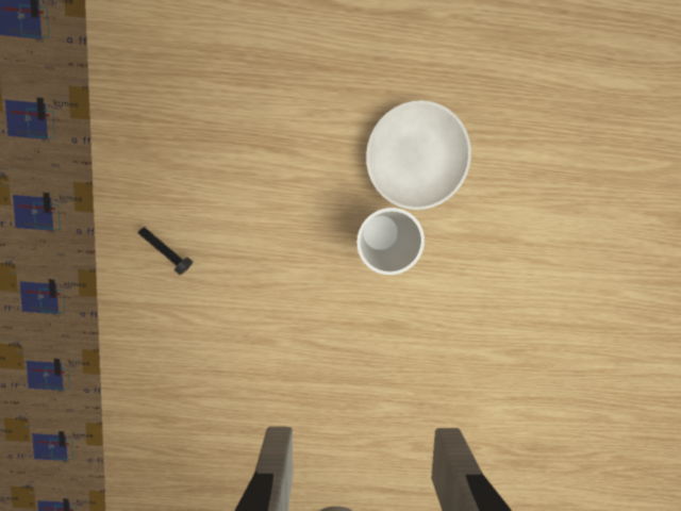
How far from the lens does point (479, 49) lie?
1.328ft

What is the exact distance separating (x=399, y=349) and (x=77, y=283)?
1334 mm

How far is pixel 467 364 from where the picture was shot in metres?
0.477

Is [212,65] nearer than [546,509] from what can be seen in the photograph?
Yes

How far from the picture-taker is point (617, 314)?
0.470 m

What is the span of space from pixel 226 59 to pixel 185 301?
0.296 metres

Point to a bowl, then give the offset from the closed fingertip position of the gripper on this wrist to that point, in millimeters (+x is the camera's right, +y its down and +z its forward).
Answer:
(418,154), offset (87, -181, 314)

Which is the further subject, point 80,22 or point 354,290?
point 80,22

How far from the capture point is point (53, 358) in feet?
4.410

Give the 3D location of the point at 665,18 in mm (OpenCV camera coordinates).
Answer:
(374, -272, 404)

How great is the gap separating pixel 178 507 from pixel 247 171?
1.599 feet

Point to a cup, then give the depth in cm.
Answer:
[391, 241], 43.9 cm

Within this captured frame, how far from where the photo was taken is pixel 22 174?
121.7cm

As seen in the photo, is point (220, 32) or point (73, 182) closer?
point (220, 32)

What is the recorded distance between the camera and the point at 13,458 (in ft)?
4.653

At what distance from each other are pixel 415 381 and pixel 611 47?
1.546 feet

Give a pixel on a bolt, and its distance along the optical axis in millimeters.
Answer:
(166, 251), 422 millimeters

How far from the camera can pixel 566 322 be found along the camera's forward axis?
470 millimetres

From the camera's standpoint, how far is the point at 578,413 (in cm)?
49.6

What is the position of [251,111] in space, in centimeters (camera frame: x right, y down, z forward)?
(-10.4, -16.9, 41.1)
